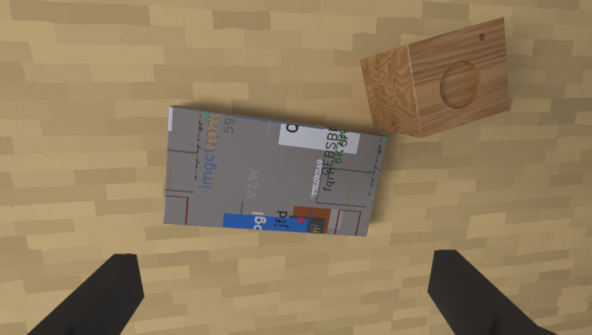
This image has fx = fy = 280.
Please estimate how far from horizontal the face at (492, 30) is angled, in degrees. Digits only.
0
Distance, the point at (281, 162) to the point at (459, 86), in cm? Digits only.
13
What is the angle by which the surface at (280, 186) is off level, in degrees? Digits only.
0
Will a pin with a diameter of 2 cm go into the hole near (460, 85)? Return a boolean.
true
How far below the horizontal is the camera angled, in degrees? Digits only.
73
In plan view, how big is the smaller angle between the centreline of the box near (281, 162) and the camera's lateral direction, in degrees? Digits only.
9
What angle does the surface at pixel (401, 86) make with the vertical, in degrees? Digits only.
0
